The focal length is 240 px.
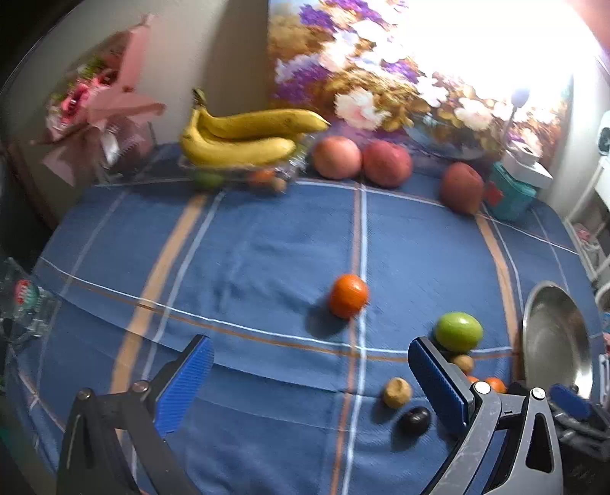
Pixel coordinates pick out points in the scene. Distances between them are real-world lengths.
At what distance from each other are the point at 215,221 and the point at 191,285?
0.307 feet

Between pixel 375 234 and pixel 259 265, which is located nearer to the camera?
pixel 259 265

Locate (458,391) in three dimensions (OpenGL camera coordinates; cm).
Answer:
(5.3, -4.4, -6.2)

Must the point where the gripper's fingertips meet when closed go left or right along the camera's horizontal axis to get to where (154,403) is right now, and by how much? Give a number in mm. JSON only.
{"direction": "left", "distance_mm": 51}

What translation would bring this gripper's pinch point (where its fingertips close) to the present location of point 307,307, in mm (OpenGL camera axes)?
(-1, -3, -89)

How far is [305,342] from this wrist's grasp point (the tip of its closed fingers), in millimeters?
77

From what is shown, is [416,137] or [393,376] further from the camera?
[416,137]

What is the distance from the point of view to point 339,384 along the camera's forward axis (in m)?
0.180

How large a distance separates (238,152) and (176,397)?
28.1 cm

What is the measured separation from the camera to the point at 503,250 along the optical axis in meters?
0.263

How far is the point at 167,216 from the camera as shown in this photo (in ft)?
0.943

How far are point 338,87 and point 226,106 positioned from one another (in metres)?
0.235

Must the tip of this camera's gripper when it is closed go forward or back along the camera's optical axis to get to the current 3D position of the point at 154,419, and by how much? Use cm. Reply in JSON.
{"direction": "back", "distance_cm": 8.1}

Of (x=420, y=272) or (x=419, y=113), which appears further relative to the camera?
(x=419, y=113)

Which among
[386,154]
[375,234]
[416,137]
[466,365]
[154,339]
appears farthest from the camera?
[416,137]

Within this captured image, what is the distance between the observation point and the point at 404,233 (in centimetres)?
27.4

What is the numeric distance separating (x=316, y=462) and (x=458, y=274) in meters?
0.251

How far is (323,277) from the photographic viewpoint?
238mm

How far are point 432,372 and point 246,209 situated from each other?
0.906 feet

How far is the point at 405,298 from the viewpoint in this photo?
0.741 feet

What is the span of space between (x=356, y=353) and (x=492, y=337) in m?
0.166

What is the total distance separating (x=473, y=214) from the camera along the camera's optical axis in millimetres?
305

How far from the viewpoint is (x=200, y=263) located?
244 millimetres

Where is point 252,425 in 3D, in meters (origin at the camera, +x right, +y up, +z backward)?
(-0.046, -0.131, -0.157)

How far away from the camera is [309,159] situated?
12.75 inches

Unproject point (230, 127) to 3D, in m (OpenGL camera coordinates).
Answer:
(-0.109, 0.197, -0.274)

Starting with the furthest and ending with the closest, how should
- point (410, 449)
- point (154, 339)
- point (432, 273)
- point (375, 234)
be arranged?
point (375, 234)
point (432, 273)
point (154, 339)
point (410, 449)
